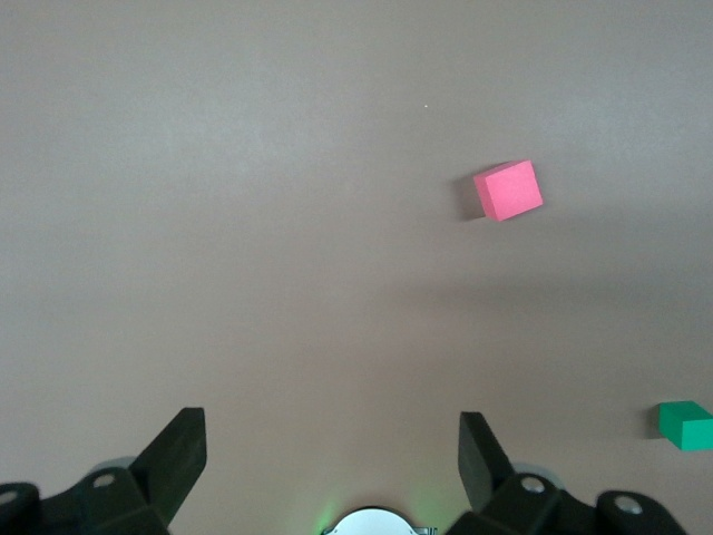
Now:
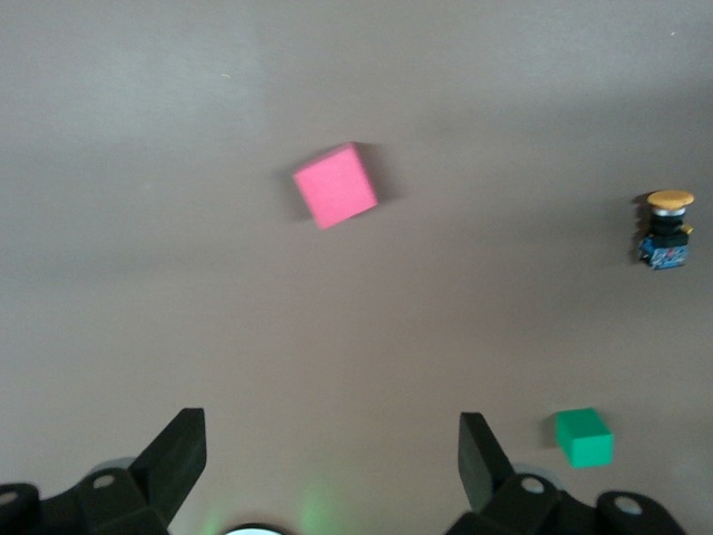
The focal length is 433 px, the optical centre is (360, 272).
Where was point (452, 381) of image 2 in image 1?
[572, 368]
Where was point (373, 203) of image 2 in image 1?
[540, 203]
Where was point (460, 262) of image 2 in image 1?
[587, 262]
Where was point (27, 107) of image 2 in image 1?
[271, 122]
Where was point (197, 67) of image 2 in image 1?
[406, 99]
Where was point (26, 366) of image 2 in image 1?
[208, 336]
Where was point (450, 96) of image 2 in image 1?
[591, 131]
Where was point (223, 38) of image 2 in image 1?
[429, 80]
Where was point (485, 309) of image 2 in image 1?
[604, 303]
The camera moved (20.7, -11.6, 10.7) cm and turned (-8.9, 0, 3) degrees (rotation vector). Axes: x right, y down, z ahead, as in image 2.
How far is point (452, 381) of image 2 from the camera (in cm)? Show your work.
Match in image 1: (572, 368)
Lens distortion: small
Corrected for the turn = (572, 368) rotated by (8.9, 0, -3) degrees = (571, 288)
Disparity in x = 571 - 452 = 119 px
Pixels from centre = 571 - 360 = 211 px
Depth = (focal length * move right - pixels from centre * move ahead) / disparity = (433 * 20.7 - 211 * 10.7) / 119 = (8963.1 - 2257.7) / 119 = 6705.4 / 119 = 56.3 cm
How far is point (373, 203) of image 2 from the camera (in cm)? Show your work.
Match in image 1: (540, 203)
Lens distortion: small
Corrected for the turn = (540, 203) rotated by (8.9, 0, -3) degrees = (541, 122)
Disparity in x = 541 - 373 = 168 px
Pixels from centre = 541 - 360 = 181 px
Depth = (focal length * move right - pixels from centre * move ahead) / disparity = (433 * 20.7 - 181 * 10.7) / 168 = (8963.1 - 1936.7) / 168 = 7026.4 / 168 = 41.8 cm
